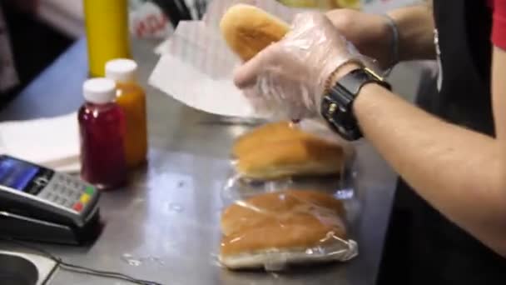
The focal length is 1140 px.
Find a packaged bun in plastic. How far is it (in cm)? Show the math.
Location: (285, 230)
Edge pixels: (223, 235), (344, 227)
Span in pixels = sqrt((344 - 223)**2 + (235 - 227)**2) = 121 px
Actual span ~ 13.9 cm
Distance from the camera = focal length * actual span / span in pixels = 1140 * 13.9 / 121 = 131.0 cm
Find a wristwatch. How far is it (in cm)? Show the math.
Location: (345, 101)
Edge pixels: (334, 130), (364, 67)
Span in pixels = sqrt((364 - 334)**2 + (130 - 67)**2) = 70 px
Actual span ~ 7.4 cm
Distance from the camera = focal length * actual span / span in pixels = 1140 * 7.4 / 70 = 120.5 cm
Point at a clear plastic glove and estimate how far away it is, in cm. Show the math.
Location: (295, 69)
Edge pixels: (254, 106), (337, 31)
Span in pixels = sqrt((337 - 254)**2 + (106 - 31)**2) = 112 px
Actual span ~ 12.8 cm
Distance from the camera = focal length * actual span / span in pixels = 1140 * 12.8 / 112 = 130.3 cm
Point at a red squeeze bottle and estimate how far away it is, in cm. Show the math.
Location: (101, 136)
Edge pixels: (97, 78), (106, 188)
Span in pixels = sqrt((106 - 97)**2 + (188 - 78)**2) = 110 px
Actual span ~ 13.5 cm
Distance from the camera = focal length * actual span / span in pixels = 1140 * 13.5 / 110 = 139.9 cm
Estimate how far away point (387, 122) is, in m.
1.159
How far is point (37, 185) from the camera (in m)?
1.319
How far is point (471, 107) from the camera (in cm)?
129.8
